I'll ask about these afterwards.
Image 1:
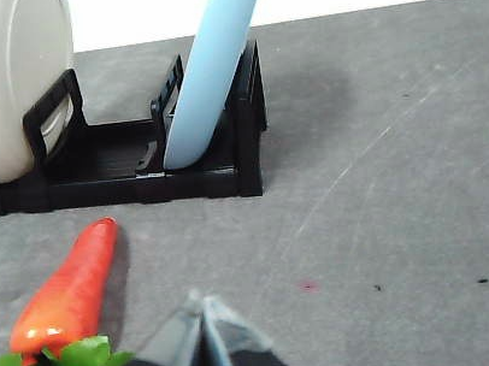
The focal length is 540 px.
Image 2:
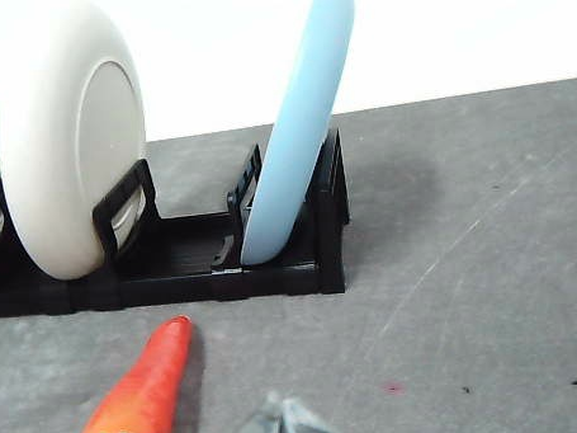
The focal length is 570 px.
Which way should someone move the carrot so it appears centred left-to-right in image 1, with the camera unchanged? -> right
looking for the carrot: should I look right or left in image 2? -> left
